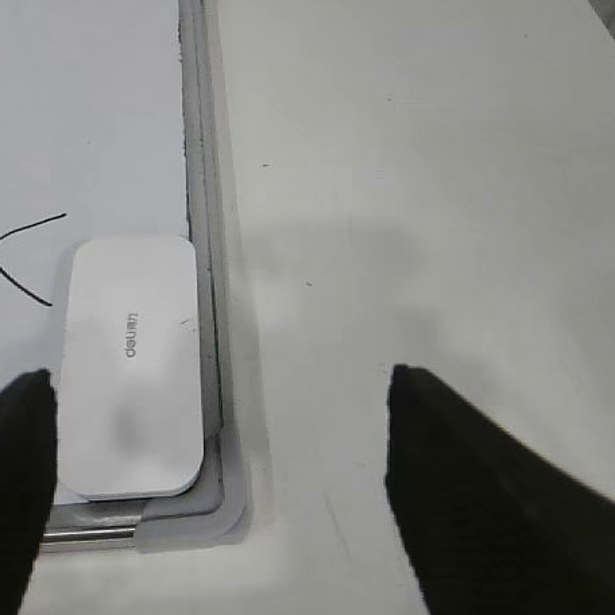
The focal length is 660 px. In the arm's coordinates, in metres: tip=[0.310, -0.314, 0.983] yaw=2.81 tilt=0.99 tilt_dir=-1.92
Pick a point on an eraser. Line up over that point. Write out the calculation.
Eraser: at (131, 366)
Spot straight below the gripper: (202, 571)
Gap right in the image ≈ -0.031 m
Gap up in the image ≈ 0.078 m
Image right, in the arm's axes = (cos(yaw), sin(yaw)) = (cos(2.81), sin(2.81)) = (-0.946, 0.326)
Image up, in the arm's axes = (-sin(yaw), cos(yaw)) = (-0.326, -0.946)
Move = gap right · image right + gap up · image up = -0.031 · (-0.946, 0.326) + 0.078 · (-0.326, -0.946) = (0.004, -0.084) m
Goal = tip + move = (0.310, -0.314) + (0.004, -0.084) = (0.314, -0.398) m
Distance to move = √(0.004² + (-0.084)²) = 0.084 m
Lined up already (within 0.02 m)? 0.084 ≥ 0.02, so no
